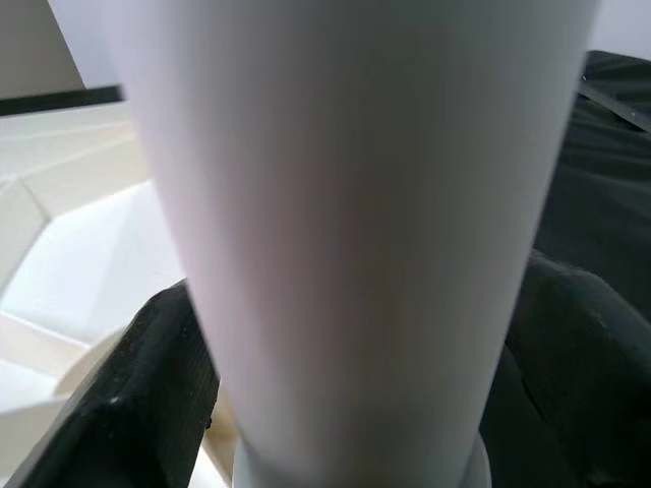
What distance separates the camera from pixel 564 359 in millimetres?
66

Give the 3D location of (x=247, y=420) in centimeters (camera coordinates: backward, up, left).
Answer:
(-6.5, -2.8, 1.2)

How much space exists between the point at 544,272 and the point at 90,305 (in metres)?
0.220

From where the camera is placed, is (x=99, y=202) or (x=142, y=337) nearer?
(x=142, y=337)

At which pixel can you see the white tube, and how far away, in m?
(356, 203), 0.045 m

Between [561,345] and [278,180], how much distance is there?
0.177 ft

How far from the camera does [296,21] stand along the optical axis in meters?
0.037

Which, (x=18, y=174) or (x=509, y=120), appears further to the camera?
(x=18, y=174)

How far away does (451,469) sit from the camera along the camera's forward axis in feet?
0.219

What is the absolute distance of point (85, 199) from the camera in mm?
298

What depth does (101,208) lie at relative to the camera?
11.55 inches

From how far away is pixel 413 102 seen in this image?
39 mm

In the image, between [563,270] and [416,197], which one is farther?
[563,270]

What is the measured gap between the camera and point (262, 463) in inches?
2.63

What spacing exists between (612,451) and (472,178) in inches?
1.85

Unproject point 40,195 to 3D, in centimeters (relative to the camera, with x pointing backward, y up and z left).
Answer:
(-29.1, 3.1, 20.2)

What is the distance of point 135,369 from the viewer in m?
0.059

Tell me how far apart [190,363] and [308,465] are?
0.078 feet
